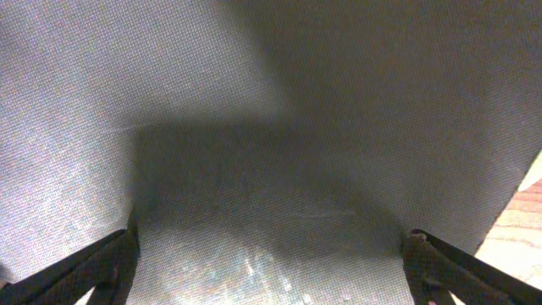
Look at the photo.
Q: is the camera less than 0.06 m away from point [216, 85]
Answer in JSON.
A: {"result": false}
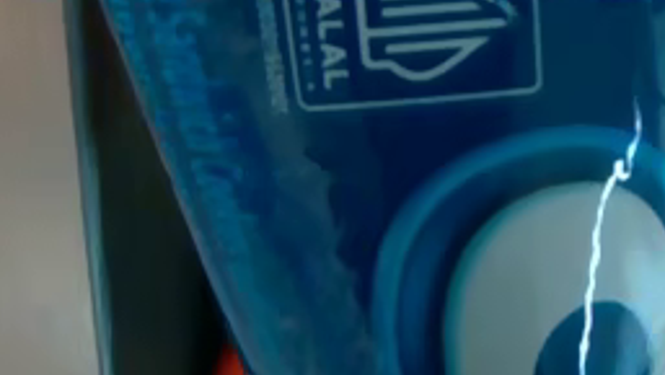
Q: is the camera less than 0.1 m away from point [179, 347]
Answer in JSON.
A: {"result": false}
